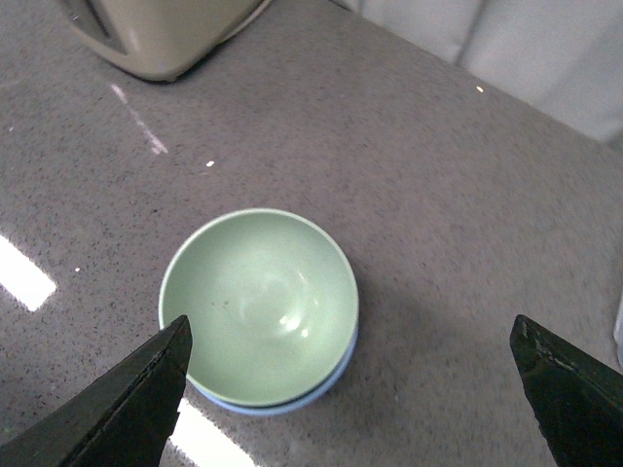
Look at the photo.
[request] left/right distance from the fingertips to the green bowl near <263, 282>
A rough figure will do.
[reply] Left 5 cm
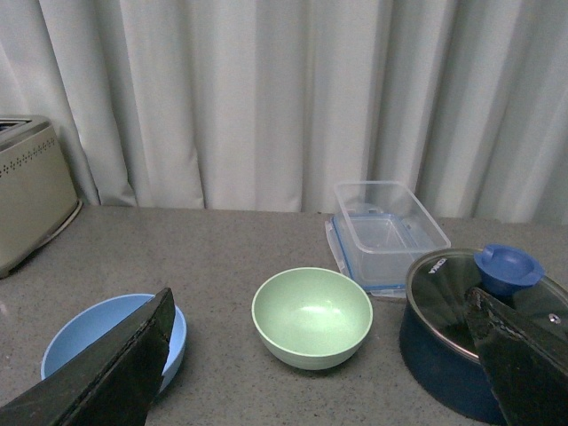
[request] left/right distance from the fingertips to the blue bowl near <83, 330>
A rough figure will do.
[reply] Left 23 cm
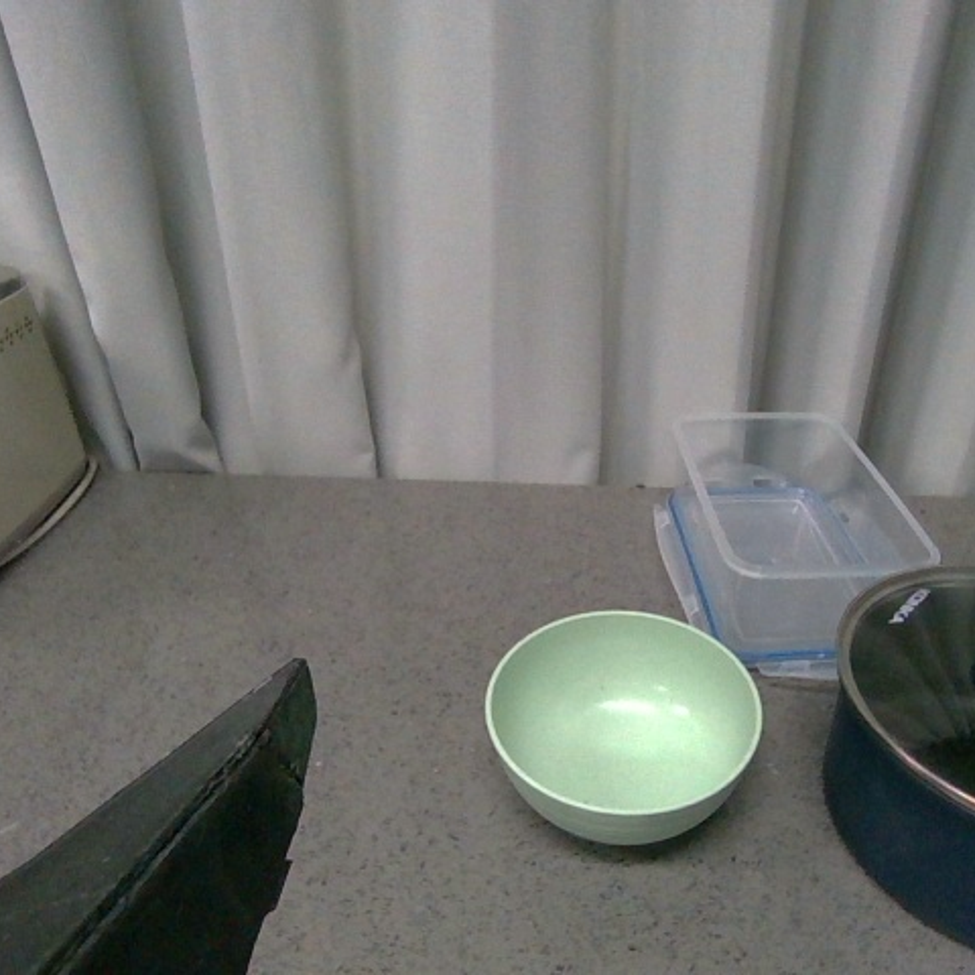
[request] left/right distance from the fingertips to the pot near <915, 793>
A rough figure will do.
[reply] Right 14 cm
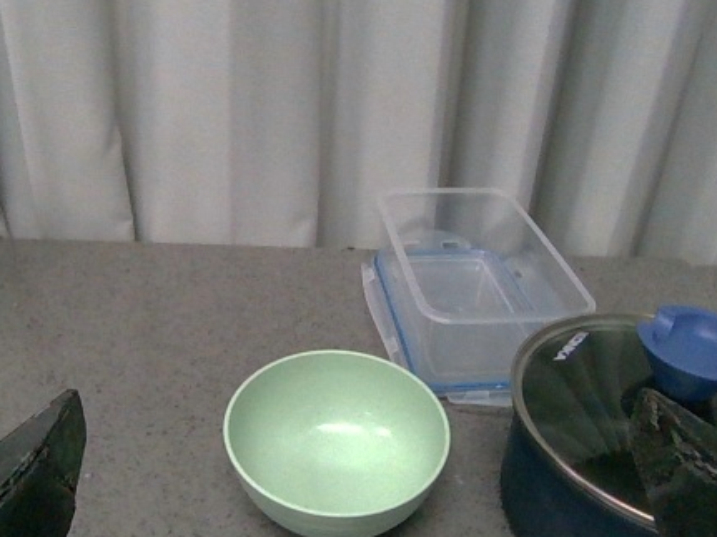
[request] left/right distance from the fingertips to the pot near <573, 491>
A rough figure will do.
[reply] Right 13 cm
